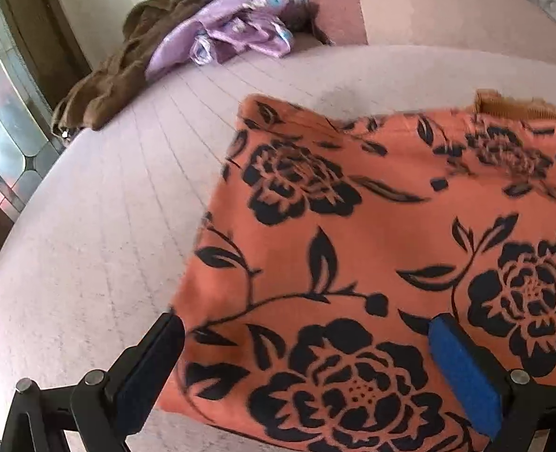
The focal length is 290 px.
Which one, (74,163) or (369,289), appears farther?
(74,163)

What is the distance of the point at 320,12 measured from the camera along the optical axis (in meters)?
0.429

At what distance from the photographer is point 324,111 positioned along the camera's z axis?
0.271 meters

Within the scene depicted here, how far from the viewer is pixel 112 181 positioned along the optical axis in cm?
29.5

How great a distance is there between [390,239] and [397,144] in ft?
0.310

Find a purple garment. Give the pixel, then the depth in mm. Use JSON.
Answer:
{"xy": [230, 31], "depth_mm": 384}

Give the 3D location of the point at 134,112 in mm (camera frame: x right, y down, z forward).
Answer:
(-249, -194, 424)

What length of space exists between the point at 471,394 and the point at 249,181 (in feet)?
0.485

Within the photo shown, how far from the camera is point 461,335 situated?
0.077m

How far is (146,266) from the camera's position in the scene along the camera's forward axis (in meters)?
0.195

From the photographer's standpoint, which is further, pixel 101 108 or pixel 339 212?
pixel 101 108

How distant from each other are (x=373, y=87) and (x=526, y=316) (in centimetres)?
28.5

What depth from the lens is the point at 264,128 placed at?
193 mm

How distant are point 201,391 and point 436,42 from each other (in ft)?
1.894

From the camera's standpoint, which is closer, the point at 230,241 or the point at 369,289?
the point at 369,289

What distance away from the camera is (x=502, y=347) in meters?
0.084

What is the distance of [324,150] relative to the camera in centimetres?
18.3

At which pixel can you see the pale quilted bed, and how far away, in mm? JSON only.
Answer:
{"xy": [84, 267], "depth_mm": 215}

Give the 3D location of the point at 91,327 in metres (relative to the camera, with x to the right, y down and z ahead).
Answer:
(-0.141, 0.074, 0.172)

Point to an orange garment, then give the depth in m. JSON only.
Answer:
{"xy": [400, 248], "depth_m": 0.127}
